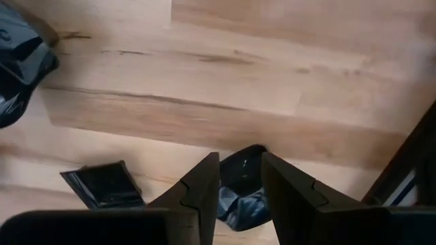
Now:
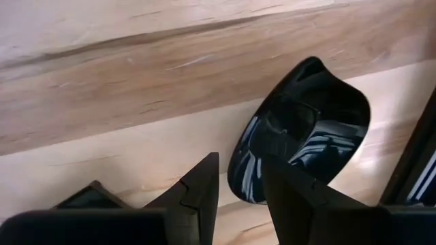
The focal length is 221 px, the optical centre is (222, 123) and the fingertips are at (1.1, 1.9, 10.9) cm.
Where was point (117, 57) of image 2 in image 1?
[160, 105]
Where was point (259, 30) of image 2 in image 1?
[243, 115]
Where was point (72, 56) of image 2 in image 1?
[139, 97]
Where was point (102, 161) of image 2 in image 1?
[131, 152]
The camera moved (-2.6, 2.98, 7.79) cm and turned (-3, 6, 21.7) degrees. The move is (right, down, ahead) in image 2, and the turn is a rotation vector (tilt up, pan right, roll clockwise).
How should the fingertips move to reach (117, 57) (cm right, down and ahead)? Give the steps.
In image 1: (160, 105)
Lens distortion: small
With the camera's turn undone = (160, 105) rotated by (3, -6, -21.7) degrees = (130, 122)
Disparity in y = 122 − 57 = 65 px
Pixels from centre = 122 − 123 = -1 px
Depth = (focal length × move down − pixels from centre × move ahead) / disparity = (221 × 2.98 − (-1) × 7.79) / 65 = (658.58 − (-7.79)) / 65 = 666.37 / 65 = 10.3 cm
Right of the camera = (x − centre x) × depth / focal length = (117 − 222) × 10.3 / 221 = -4.9 cm
Down from the camera = (y − centre y) × depth / focal length = (57 − 123) × 10.3 / 221 = -3.1 cm
From the fingertips = (right, down, depth) − fingertips = (-4.9, -3.1, 10.3) − (1.1, 1.9, 10.9) = (-6.0, -5.0, -0.6) cm
Is that point where the fingertips would close? no
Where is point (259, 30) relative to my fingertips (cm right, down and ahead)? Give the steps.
In image 1: (243, 115)
Lens distortion: small
With the camera's turn undone = (243, 115) rotated by (3, -6, -21.7) degrees = (214, 101)
Disparity in y = 101 − 30 = 71 px
Pixels from centre = 101 − 123 = -22 px
Depth = (focal length × move down − pixels from centre × move ahead) / disparity = (221 × 2.98 − (-22) × 7.79) / 71 = (658.58 − (-171.38)) / 71 = 829.96 / 71 = 11.7 cm
Right of the camera = (x − centre x) × depth / focal length = (259 − 222) × 11.7 / 221 = 2.0 cm
Down from the camera = (y − centre y) × depth / focal length = (30 − 123) × 11.7 / 221 = -4.9 cm
From the fingertips = (right, down, depth) − fingertips = (2.0, -4.9, 11.7) − (1.1, 1.9, 10.9) = (0.9, -6.8, 0.8) cm
Is that point where the fingertips would close? no
